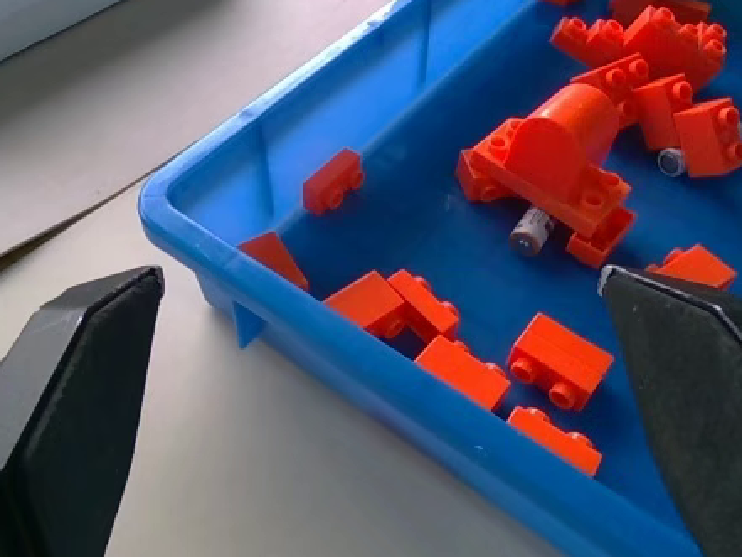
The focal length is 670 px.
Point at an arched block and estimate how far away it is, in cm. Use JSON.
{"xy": [559, 150], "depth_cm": 24.7}
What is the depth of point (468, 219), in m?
0.282
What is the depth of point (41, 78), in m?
0.349
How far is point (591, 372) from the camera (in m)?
0.218
